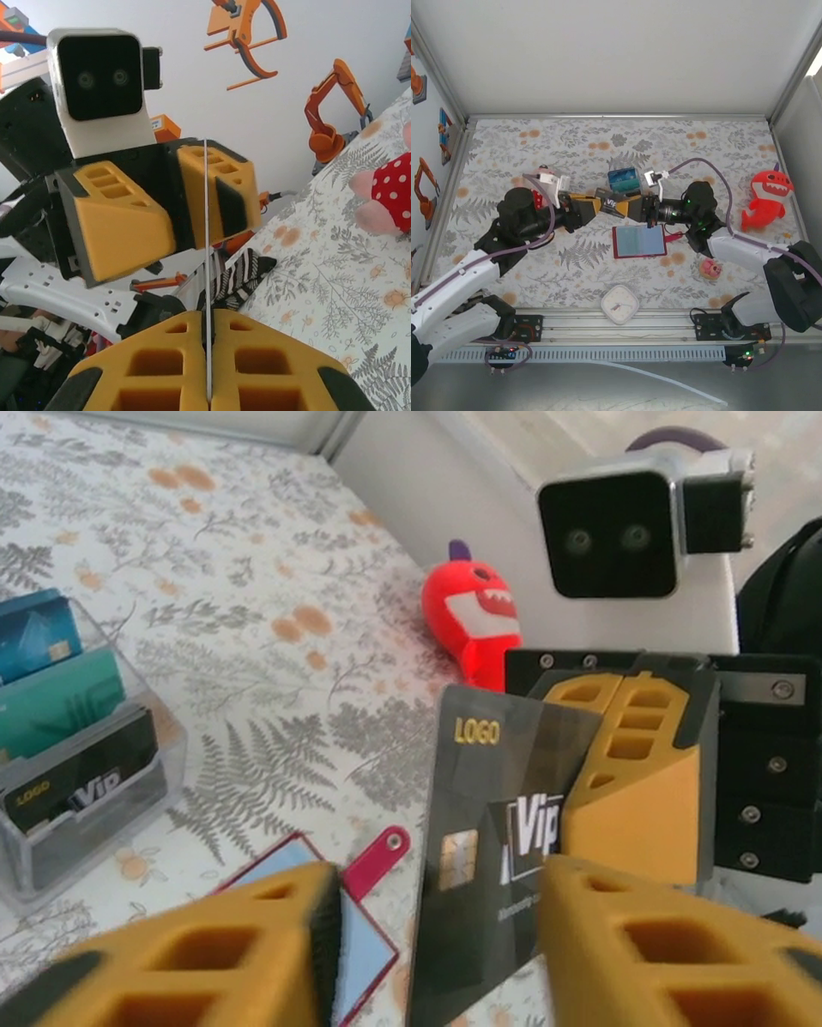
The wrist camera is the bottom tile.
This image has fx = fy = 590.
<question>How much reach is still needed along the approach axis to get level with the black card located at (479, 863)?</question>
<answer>0.6 cm</answer>
